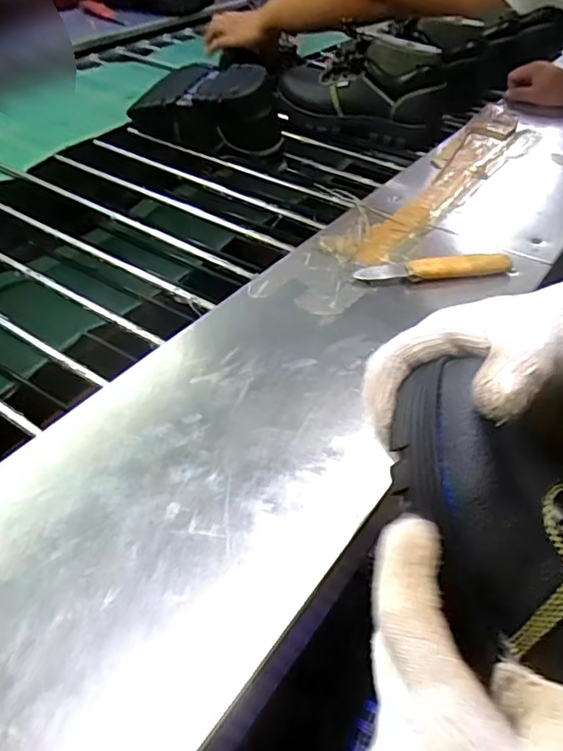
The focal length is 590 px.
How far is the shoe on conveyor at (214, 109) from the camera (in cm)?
85.5
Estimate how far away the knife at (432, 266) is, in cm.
59.4
